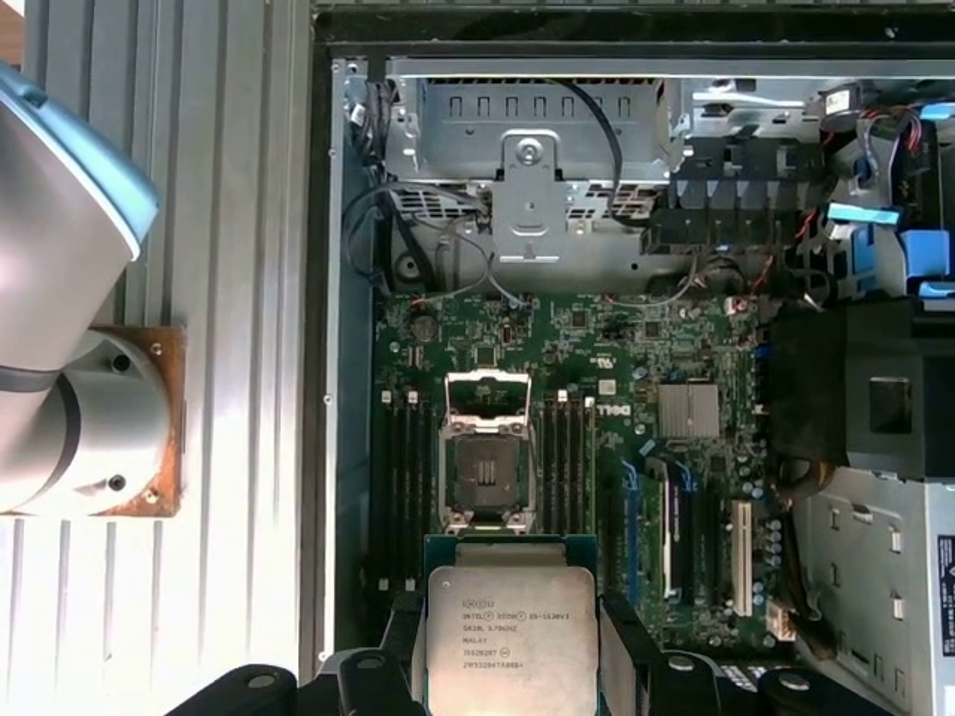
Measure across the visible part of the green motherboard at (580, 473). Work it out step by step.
Physical size: about 30.6 cm
Edge pixels: (374, 468), (763, 478)
Size in pixels = sqrt((763 - 374)^2 + (478 - 468)^2) = 389 px
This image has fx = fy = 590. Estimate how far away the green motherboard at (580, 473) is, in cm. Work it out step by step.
Depth = focal length * physical size / size in pixels = 590 * 30.6 / 389 = 46.4 cm
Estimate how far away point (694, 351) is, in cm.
46.8
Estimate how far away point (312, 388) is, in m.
0.322
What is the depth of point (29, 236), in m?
0.276
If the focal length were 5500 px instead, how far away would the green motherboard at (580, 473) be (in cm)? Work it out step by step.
Depth = focal length * physical size / size in pixels = 5500 * 30.6 / 389 = 432.6 cm
